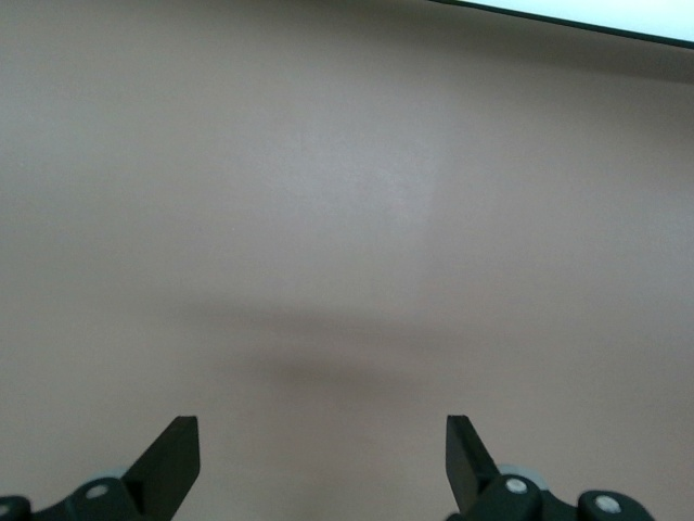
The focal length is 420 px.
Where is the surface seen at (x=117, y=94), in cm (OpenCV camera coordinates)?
(-32.4, -23.7, 58.0)

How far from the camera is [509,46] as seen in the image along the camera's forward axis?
22.72 inches

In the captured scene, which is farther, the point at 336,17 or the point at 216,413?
the point at 216,413

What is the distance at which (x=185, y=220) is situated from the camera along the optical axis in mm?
594

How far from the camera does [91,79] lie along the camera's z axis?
0.578 metres

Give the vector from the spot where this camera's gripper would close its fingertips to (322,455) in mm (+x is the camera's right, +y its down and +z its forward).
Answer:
(-31, 219, 455)

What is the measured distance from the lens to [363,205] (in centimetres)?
59.3

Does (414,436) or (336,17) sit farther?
(414,436)

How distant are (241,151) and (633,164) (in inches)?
21.85

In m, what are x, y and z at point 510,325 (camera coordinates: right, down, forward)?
(0.231, 0.087, 0.607)

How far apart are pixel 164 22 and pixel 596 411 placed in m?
0.831

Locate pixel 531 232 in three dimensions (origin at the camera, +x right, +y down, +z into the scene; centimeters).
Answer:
(25.9, -4.6, 59.7)

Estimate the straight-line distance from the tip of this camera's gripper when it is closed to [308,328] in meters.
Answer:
0.445

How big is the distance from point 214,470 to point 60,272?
0.364 m

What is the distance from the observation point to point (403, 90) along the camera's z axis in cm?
58.1

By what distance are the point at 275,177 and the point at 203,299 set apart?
0.663 ft

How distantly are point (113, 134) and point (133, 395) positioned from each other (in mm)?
376

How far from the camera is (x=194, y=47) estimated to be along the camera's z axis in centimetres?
57.5

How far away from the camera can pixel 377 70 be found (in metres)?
0.579

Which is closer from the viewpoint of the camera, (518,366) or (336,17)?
(336,17)

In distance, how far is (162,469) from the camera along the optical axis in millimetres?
121

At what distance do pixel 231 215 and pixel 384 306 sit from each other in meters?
0.253

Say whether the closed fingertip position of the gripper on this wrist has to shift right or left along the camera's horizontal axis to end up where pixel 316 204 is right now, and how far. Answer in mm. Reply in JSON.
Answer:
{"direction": "left", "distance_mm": 38}

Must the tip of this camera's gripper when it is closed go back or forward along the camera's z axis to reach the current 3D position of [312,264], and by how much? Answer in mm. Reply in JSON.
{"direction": "forward", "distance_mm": 435}

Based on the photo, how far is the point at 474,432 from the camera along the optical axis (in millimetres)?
133
